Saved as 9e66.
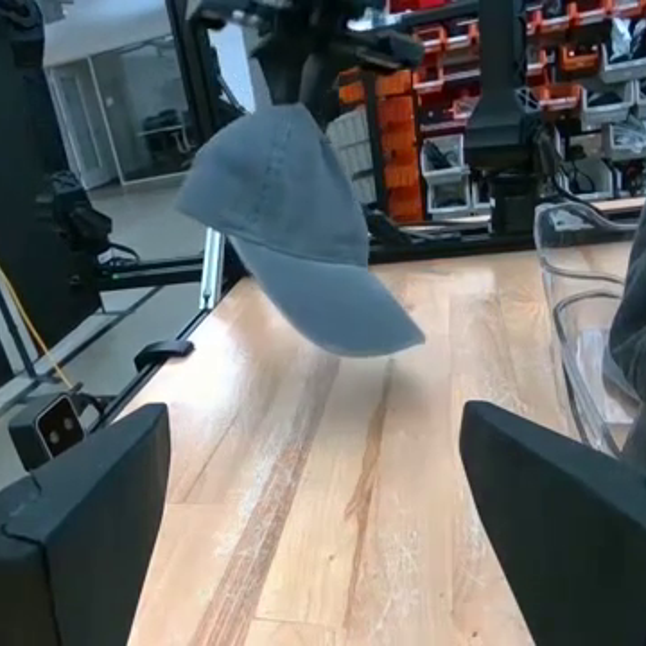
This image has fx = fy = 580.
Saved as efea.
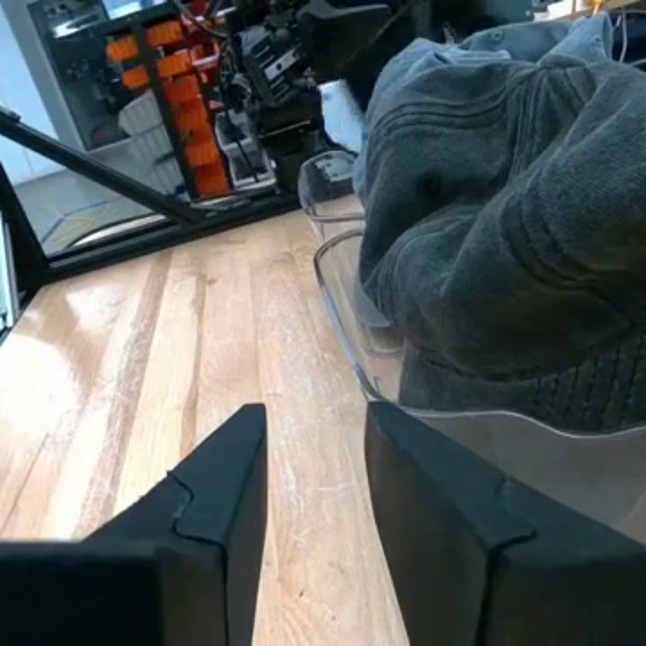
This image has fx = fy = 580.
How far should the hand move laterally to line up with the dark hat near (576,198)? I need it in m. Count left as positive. -0.07
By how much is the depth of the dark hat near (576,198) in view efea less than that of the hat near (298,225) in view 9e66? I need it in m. 0.28
